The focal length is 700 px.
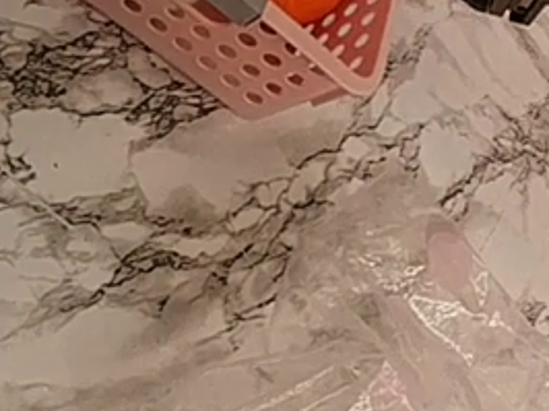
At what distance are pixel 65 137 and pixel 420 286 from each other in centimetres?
16.0

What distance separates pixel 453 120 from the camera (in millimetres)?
476

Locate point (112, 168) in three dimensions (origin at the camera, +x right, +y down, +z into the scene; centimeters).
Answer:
(-7.1, -1.6, 30.0)

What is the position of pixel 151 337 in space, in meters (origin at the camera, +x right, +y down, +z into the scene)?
(-0.052, 0.058, 0.296)

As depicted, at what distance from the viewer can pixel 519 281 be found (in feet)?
1.616

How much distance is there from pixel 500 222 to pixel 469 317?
22.2cm

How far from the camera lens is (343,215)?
1.268ft

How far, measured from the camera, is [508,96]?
0.539 meters

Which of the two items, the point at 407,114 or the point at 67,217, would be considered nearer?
the point at 67,217

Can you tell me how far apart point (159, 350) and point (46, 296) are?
0.057 metres

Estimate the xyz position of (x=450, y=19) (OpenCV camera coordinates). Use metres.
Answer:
(0.137, -0.138, 0.508)

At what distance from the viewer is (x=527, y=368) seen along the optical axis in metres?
0.313

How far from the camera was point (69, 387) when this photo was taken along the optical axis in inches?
10.51

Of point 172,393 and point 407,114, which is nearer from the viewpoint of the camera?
point 172,393

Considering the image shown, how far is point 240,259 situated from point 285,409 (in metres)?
0.112

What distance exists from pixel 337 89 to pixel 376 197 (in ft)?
0.390

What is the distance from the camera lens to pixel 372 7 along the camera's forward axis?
33.4 centimetres

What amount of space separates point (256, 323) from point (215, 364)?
1.23 inches

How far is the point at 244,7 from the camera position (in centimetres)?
26.2

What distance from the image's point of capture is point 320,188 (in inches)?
14.90
